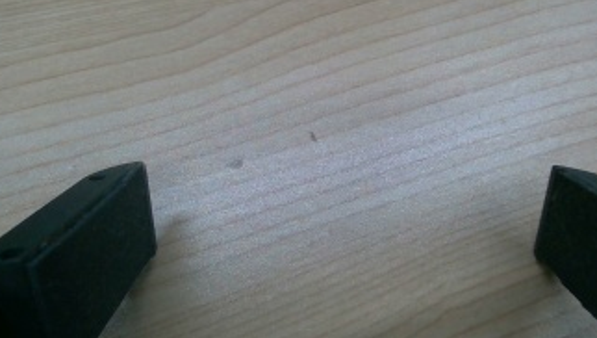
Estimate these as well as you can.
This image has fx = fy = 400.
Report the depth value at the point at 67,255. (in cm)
6.3 cm
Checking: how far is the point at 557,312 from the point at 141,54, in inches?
5.4 in
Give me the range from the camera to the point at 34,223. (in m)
0.065 m
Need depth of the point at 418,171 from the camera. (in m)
0.111 m
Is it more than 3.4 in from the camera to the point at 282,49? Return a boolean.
true
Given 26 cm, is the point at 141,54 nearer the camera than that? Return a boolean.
true
